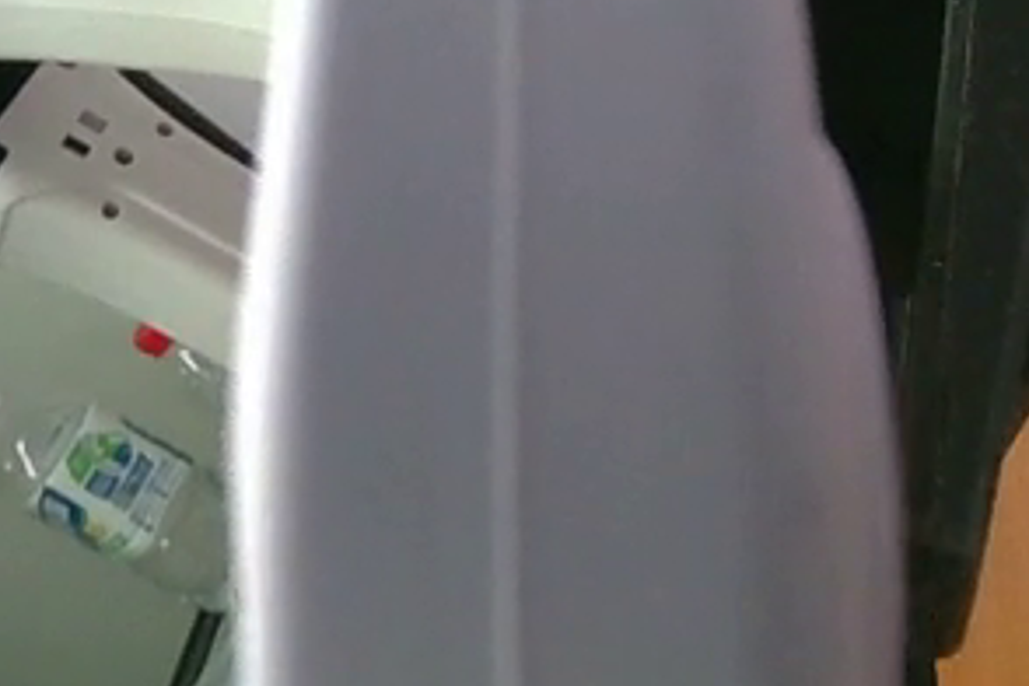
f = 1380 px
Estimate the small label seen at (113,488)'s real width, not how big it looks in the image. 76 mm
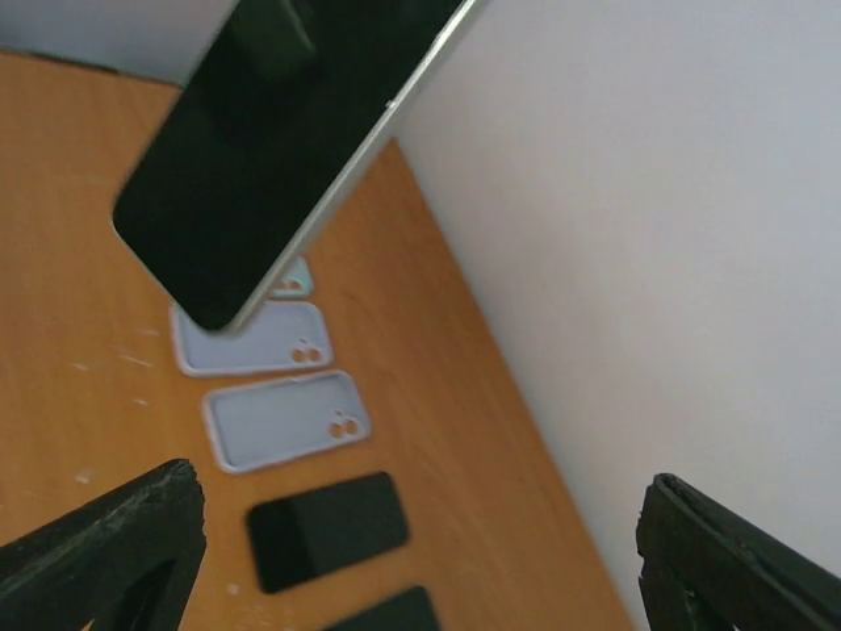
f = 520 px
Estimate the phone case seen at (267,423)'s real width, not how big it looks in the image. 78 mm
